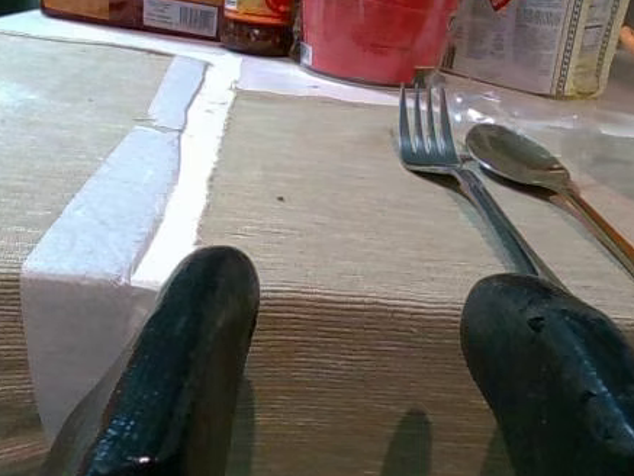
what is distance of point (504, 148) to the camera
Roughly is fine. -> 25 centimeters.
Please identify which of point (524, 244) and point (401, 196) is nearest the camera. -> Point (524, 244).
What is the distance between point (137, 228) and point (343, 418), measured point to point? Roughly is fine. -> 8 centimeters.
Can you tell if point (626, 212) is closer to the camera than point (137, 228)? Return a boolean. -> False
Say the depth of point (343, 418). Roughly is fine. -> 15 centimeters.
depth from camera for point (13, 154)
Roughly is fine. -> 19 centimeters.
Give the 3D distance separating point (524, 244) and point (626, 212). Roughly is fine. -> 8 centimeters.
